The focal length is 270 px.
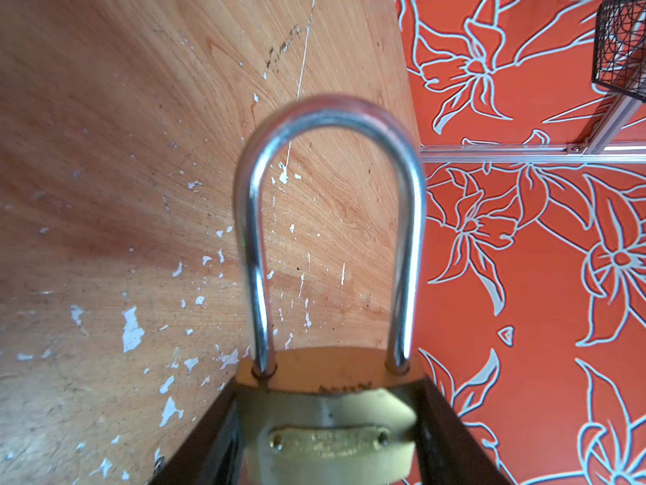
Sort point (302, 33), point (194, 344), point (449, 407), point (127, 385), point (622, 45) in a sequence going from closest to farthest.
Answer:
1. point (449, 407)
2. point (127, 385)
3. point (194, 344)
4. point (302, 33)
5. point (622, 45)

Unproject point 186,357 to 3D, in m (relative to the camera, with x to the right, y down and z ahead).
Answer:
(-0.080, 0.063, 0.163)

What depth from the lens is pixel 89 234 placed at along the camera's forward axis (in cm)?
11.4

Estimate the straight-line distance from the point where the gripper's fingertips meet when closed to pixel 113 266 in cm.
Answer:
10.5

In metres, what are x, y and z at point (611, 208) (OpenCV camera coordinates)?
(0.667, -0.074, 0.613)

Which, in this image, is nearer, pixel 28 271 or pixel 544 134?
pixel 28 271

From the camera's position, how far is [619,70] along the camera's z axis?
45.2 centimetres

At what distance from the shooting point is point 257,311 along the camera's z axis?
0.252ft

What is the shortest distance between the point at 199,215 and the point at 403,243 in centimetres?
12.9

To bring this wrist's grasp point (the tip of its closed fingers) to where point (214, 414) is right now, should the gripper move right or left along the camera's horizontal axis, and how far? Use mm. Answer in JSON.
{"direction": "left", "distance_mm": 31}

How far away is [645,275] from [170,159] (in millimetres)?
878

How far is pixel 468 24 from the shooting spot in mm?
456

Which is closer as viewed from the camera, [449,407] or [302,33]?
[449,407]

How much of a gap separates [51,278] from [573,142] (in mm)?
933

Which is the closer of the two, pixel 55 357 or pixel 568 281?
pixel 55 357

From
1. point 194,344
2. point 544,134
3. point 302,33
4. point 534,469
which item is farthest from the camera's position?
point 544,134

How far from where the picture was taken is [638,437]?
517 mm

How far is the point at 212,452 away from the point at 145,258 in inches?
3.84

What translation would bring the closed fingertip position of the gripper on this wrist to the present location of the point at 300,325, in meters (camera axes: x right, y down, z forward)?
(-0.023, 0.029, 0.180)

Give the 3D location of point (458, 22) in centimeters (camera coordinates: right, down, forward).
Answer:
(23.5, -35.8, 45.6)

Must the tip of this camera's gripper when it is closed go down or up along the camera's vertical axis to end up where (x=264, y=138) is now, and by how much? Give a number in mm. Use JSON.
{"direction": "up", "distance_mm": 70}

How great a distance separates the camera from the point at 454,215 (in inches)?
29.88

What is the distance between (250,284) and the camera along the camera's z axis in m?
0.075

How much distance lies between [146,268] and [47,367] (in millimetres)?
47

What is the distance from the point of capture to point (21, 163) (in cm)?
9.4

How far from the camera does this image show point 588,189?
2.098 feet

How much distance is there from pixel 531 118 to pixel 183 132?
0.761 meters
